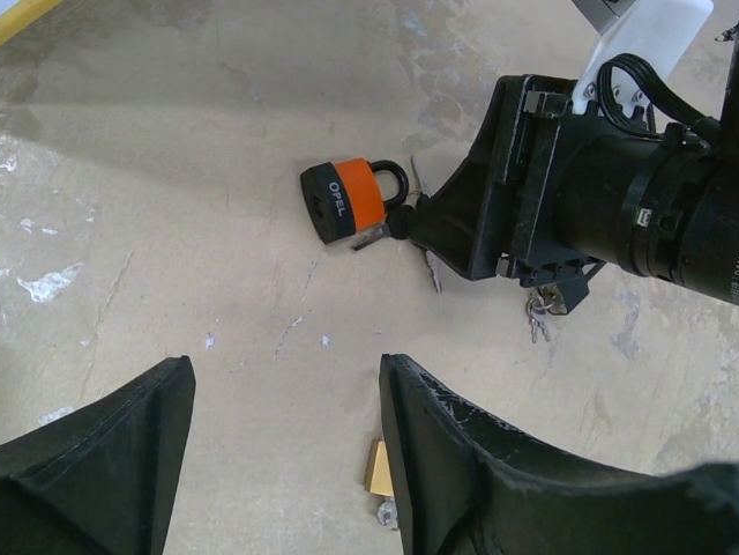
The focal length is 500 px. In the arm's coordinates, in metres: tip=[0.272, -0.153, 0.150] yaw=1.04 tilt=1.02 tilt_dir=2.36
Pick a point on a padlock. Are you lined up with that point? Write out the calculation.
Padlock: pixel (342, 195)
Spot straight below the gripper: (204, 358)
Gap right in the picture ≈ 0.072 m
Gap up in the picture ≈ 0.094 m
Picture right, in the arm's axes = (cos(yaw), sin(yaw)) = (cos(1.04), sin(1.04)) = (0.506, 0.862)
Picture up, in the arm's axes = (-sin(yaw), cos(yaw)) = (-0.862, 0.506)
Move = gap right × picture right + gap up × picture up = 0.072 × (0.506, 0.862) + 0.094 × (-0.862, 0.506) = (-0.045, 0.110) m
Goal = tip + move = (0.272, -0.153) + (-0.045, 0.110) = (0.227, -0.043) m
Distance to move = √((-0.045)² + 0.110²) = 0.119 m
Lined up (within 0.02 m)? 0.119 ≥ 0.02, so no
